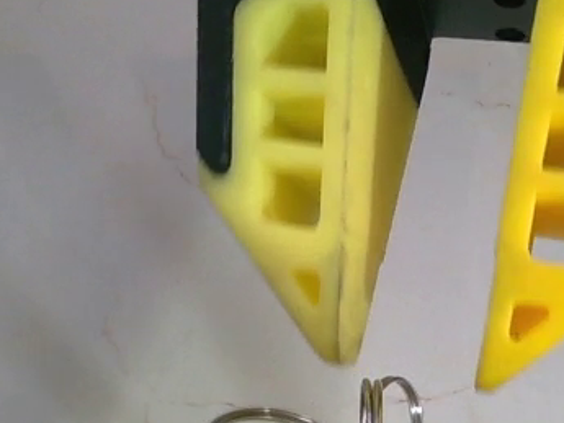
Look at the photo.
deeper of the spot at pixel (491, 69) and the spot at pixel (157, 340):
The spot at pixel (491, 69)
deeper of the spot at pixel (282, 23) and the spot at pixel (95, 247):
The spot at pixel (95, 247)
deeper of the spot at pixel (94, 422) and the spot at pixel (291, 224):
The spot at pixel (94, 422)
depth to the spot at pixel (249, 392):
27.4 centimeters
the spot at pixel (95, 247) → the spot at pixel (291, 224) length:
27.4 centimeters
